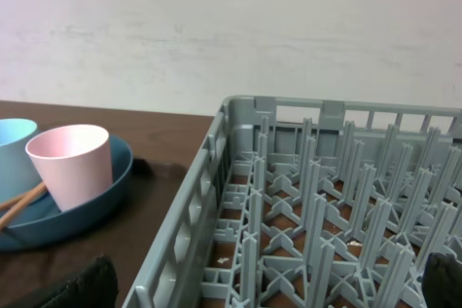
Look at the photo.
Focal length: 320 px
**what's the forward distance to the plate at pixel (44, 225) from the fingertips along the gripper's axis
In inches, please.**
6.4 in

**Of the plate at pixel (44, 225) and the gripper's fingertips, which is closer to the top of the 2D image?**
the plate at pixel (44, 225)

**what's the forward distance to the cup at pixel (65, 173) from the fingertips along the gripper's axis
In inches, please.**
8.0 in

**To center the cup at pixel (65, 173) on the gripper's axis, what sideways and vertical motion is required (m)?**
0.194 m to the left, then 0.063 m down

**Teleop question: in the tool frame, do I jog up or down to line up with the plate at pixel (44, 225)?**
down

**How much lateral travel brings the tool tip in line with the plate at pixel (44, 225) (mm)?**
199 mm to the left

